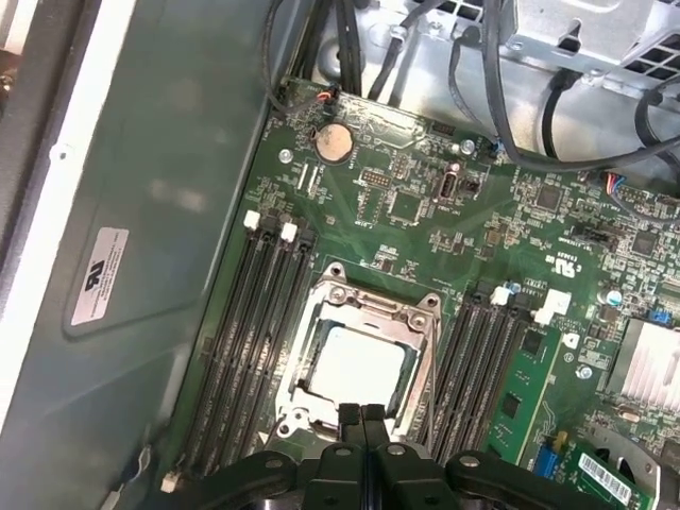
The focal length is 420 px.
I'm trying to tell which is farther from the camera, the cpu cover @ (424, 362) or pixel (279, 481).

cpu cover @ (424, 362)

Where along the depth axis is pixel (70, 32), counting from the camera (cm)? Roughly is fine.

9

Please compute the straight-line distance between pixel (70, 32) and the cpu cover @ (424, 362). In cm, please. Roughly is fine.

21

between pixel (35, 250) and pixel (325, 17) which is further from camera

pixel (325, 17)

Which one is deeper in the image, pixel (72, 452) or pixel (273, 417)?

pixel (273, 417)

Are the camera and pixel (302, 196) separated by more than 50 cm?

No

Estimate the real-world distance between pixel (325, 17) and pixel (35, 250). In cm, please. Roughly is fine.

22

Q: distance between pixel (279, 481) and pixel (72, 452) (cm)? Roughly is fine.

9

